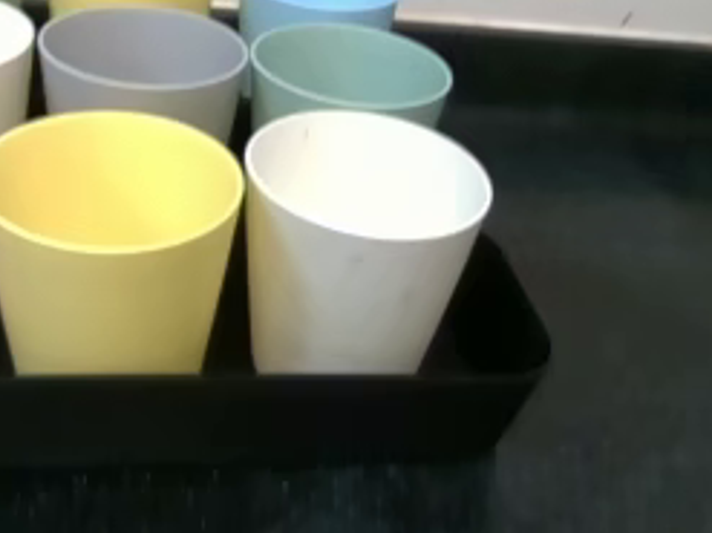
**Depth reading at the low black rectangular tray @ 87,424? Measure in cm.**
26.5 centimeters

**how about pixel 96,502, is it farther than 60 centimeters from the camera**
no

**Please report the distance between the lens and pixel 505,237. Measure in cm.**
43.8 centimeters

**Let me know the depth of pixel 641,479. Measure in cm.**
32.0 centimeters

**Distance of pixel 229,185 from the lens? Measure in cm.**
27.2 centimeters

